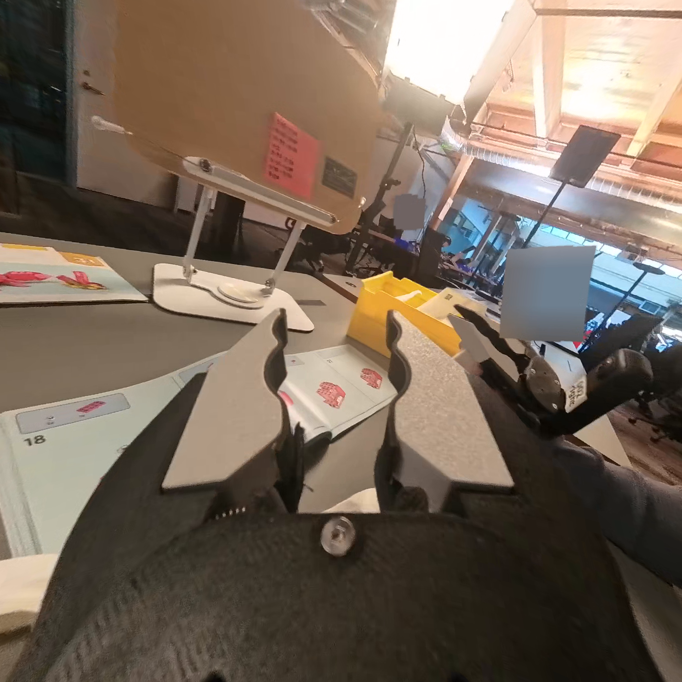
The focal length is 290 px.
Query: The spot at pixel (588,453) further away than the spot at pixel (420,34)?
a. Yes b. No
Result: b.
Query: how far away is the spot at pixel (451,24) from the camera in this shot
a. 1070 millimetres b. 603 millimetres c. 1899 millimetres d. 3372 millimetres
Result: b.
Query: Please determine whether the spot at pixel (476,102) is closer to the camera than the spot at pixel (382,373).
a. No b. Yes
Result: a.
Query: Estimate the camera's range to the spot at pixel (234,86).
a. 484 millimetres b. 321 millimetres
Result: b.
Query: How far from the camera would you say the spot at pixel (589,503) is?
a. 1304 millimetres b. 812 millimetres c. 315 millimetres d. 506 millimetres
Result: c.
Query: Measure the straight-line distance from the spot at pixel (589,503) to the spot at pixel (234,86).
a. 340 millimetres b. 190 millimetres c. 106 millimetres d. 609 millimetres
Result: d.
